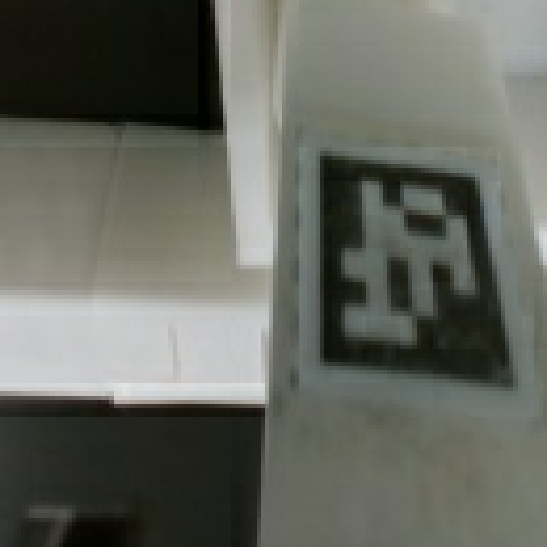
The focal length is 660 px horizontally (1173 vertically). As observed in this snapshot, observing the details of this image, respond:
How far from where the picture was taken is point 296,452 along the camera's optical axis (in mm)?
64

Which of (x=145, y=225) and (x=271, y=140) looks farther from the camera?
(x=145, y=225)

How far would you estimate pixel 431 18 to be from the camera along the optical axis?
10.1 cm

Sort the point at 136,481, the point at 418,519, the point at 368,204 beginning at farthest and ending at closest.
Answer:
the point at 136,481 → the point at 368,204 → the point at 418,519

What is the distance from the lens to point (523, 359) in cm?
7.1

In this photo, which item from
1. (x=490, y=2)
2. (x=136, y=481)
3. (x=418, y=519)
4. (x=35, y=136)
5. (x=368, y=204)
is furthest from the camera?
(x=136, y=481)

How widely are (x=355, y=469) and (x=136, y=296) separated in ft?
0.319

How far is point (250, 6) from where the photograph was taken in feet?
0.369

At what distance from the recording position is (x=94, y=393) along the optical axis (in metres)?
0.165

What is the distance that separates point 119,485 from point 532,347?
196 millimetres

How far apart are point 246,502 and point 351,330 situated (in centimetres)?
18.0

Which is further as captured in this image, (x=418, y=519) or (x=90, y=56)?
(x=90, y=56)

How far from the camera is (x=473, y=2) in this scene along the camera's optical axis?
13.9 centimetres

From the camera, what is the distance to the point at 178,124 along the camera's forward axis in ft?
0.538

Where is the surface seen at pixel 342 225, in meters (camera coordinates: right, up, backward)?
(0.008, 0.003, -0.079)

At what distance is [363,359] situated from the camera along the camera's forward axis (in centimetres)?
7.0

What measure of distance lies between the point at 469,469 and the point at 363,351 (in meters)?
0.013

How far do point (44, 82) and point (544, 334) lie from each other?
0.125 meters

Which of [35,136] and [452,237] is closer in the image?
[452,237]

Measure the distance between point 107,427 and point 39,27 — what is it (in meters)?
0.097

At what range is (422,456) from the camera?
6.4cm

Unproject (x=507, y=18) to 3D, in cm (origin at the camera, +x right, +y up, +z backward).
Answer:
(5.1, 3.1, -14.0)

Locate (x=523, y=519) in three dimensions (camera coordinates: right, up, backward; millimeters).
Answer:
(23, -13, -61)
